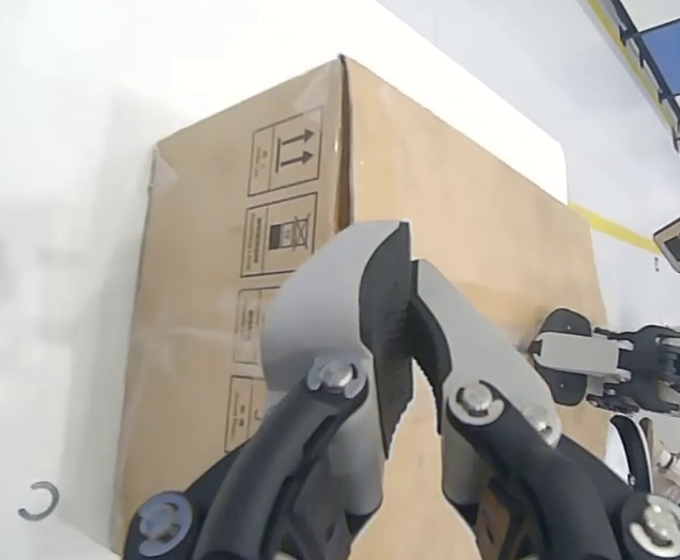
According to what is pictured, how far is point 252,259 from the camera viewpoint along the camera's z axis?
0.23 meters

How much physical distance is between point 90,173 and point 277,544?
0.915 ft

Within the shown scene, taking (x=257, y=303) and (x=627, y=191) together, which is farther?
(x=627, y=191)

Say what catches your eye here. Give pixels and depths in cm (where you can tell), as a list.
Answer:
- box [244,255]: 23.9 cm
- small C-shaped ring [42,502]

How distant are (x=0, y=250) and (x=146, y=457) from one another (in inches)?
4.97

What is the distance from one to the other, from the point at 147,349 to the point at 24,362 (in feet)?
0.19

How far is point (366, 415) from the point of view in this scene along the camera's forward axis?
91 millimetres

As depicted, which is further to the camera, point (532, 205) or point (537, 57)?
point (537, 57)

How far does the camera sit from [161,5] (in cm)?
33.4

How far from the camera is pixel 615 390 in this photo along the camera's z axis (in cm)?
28.5

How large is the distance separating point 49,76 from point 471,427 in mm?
302

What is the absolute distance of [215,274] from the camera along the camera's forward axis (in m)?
0.25

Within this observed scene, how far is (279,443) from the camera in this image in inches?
3.26

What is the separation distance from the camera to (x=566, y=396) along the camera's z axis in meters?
0.30

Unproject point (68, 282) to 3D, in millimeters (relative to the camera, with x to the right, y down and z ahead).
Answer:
(-144, 1, 288)

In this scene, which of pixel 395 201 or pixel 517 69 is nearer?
pixel 395 201

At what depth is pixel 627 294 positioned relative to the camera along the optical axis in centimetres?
326.3

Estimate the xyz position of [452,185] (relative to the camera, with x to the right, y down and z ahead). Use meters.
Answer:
(0.058, -0.049, 0.259)
